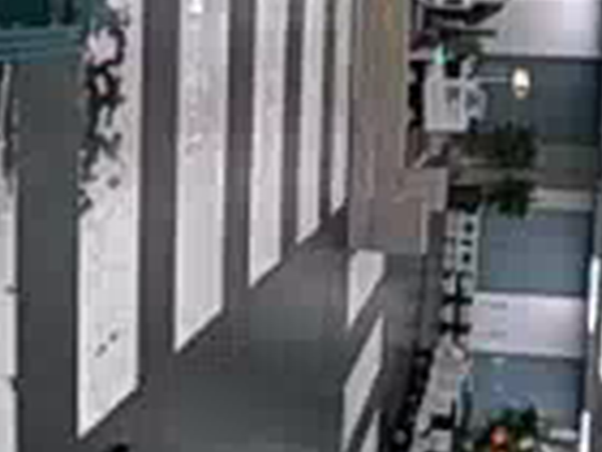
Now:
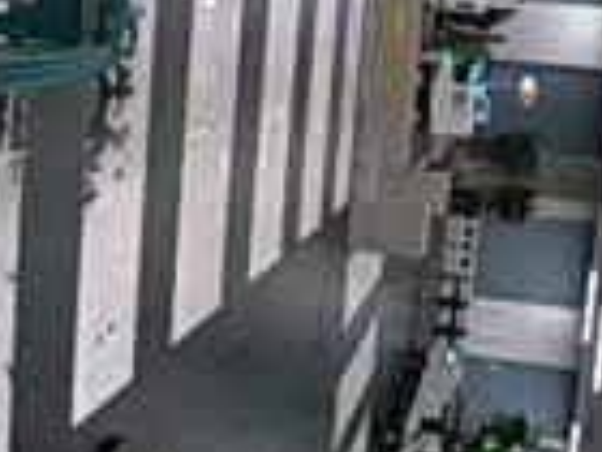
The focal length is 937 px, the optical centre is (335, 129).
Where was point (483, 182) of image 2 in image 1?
[482, 178]
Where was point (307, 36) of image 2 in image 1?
[296, 36]
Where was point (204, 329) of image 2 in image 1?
[207, 333]
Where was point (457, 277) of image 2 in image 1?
[460, 273]
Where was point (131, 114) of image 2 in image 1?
[123, 121]
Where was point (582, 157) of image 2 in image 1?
[579, 147]
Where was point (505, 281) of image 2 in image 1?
[507, 275]
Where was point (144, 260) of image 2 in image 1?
[142, 267]
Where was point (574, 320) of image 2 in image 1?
[578, 311]
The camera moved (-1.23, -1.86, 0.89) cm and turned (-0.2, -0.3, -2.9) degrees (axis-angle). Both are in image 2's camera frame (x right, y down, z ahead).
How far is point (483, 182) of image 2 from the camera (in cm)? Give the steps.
Same point in image 1: (482, 178)
Lens distortion: small
Without the rotation = (482, 178) rotated by (0.2, 0.3, 2.9) degrees = (484, 182)
Shift in x = 484 - 483 = 1 px, too small to triangulate
Depth by eye ≈ 1410.3 cm
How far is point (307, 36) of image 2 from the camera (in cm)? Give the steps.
Same point in image 1: (296, 36)
Lens distortion: small
Without the rotation = (296, 36) rotated by (0.2, 0.3, 2.9) degrees = (306, 31)
Shift in y = 31 - 36 = -5 px, too small to triangulate
Depth by eye ≈ 468.5 cm
